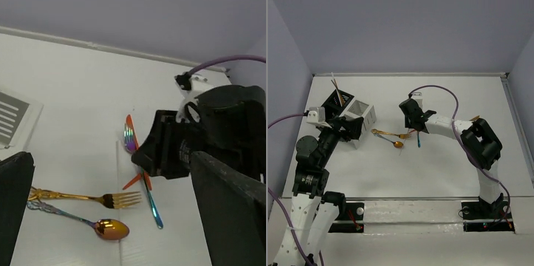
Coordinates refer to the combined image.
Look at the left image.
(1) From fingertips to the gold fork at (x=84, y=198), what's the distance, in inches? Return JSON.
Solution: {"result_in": 13.4}
